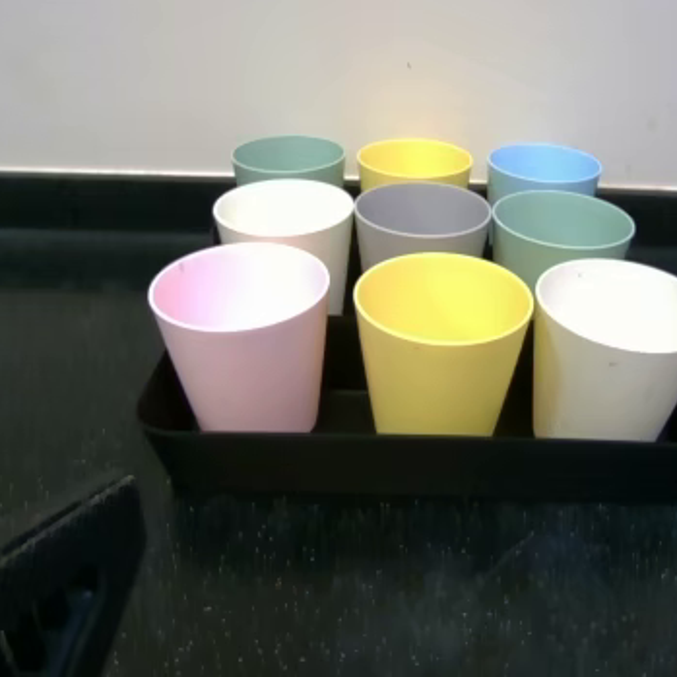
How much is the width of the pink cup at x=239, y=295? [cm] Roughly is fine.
7 cm

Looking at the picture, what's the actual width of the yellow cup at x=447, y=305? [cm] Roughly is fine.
6 cm

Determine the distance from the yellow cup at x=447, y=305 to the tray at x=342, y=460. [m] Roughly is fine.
0.09 m

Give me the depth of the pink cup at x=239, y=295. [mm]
290 mm

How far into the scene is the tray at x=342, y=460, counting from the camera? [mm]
267 mm

